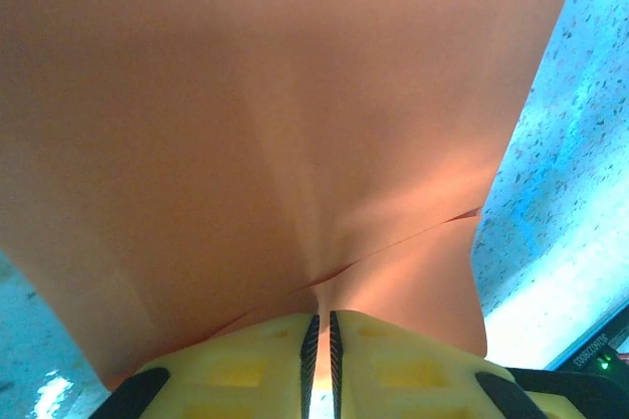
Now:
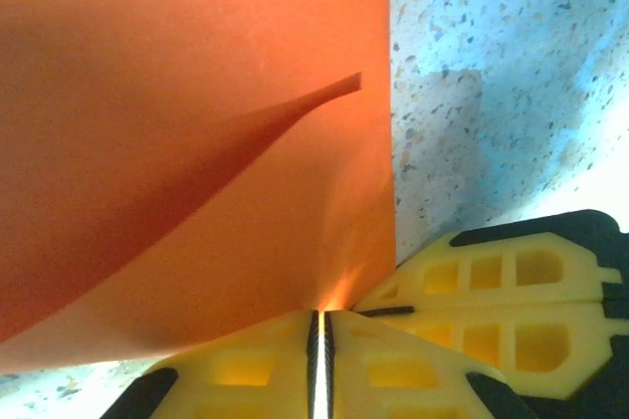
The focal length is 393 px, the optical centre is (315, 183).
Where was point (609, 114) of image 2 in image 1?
[616, 188]
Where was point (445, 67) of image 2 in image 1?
[518, 175]
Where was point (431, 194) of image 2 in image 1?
[489, 261]
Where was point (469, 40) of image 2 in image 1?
[536, 155]
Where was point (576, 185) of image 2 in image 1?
[584, 242]
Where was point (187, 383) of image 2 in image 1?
on the gripper
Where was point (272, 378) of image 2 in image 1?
on the gripper
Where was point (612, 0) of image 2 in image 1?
out of view
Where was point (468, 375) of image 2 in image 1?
on the gripper
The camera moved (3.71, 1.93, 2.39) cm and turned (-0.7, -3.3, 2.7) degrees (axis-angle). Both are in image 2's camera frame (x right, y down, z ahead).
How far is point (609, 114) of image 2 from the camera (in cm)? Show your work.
In image 1: (616, 188)
Lens distortion: small
Corrected for the turn = (616, 188) rotated by (0.7, 3.3, -2.7) degrees = (653, 168)
Shift in y = 168 - 114 = 54 px
Pixels from centre = 168 - 183 = -15 px
Depth = (focal length * move down - pixels from centre * move ahead) / shift = (393 * 1.93 - (-15) * 2.39) / 54 = (758.49 - (-35.85)) / 54 = 794.34 / 54 = 14.7 cm
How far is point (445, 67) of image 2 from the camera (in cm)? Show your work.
In image 1: (518, 175)
Lens distortion: small
Corrected for the turn = (518, 175) rotated by (0.7, 3.3, -2.7) degrees = (547, 159)
Shift in x = 547 - 445 = 102 px
Pixels from centre = 547 - 315 = 232 px
Depth = (focal length * move right - pixels from centre * move ahead) / shift = (393 * 3.71 - 232 * 2.39) / 102 = (1458.03 - 554.48) / 102 = 903.55 / 102 = 8.9 cm
